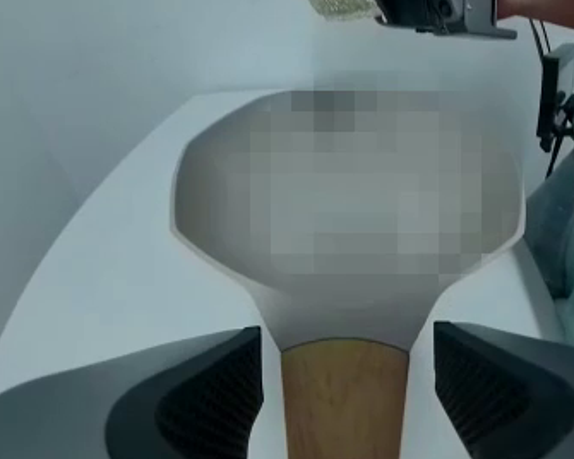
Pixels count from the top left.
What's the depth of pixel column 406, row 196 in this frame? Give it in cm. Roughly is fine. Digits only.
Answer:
28
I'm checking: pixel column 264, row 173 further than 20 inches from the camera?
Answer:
nope
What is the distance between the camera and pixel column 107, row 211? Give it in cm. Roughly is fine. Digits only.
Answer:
38
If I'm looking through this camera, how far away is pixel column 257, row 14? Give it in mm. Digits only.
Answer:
472
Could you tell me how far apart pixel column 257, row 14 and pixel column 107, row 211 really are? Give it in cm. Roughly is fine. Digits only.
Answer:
50
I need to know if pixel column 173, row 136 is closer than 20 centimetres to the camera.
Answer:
nope
